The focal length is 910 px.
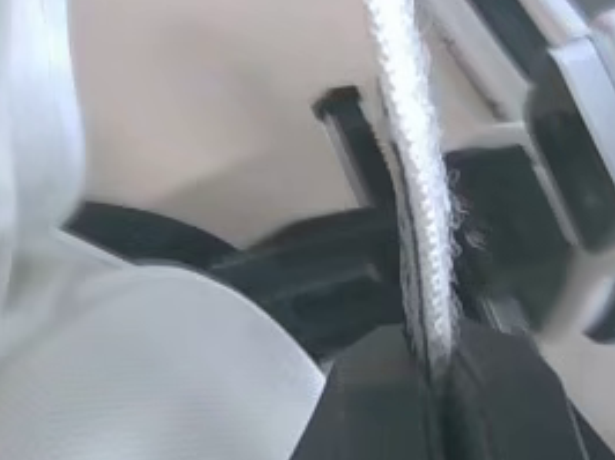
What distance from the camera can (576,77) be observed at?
19.5cm

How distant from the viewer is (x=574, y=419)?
2.77 inches

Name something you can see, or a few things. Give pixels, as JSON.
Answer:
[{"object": "white strap", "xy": [401, 158]}]

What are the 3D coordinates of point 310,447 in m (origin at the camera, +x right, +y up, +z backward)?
(0.000, -0.017, -0.069)

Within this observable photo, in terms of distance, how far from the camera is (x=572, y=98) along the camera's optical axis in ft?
0.64

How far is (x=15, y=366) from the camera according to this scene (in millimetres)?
157

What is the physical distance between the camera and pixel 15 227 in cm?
16.0

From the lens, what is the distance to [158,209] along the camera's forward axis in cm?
27.9

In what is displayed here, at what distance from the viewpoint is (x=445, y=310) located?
0.275 ft

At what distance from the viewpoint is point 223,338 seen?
175 mm
